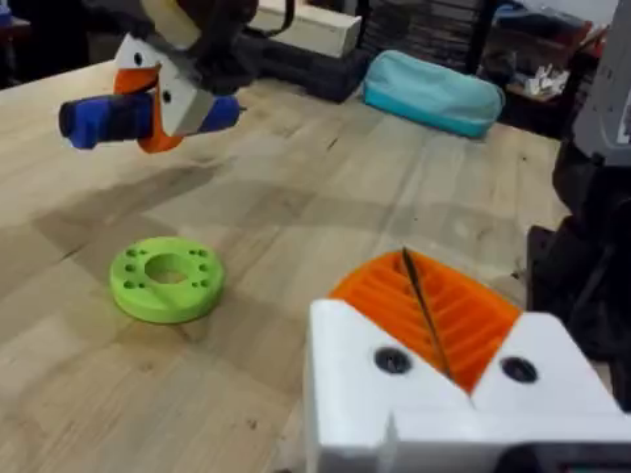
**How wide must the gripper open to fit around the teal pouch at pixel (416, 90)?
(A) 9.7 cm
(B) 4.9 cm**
(A)

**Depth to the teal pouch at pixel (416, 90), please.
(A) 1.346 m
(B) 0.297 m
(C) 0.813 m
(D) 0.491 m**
(C)

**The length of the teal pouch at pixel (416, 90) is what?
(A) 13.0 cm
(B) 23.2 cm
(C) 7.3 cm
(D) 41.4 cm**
(B)

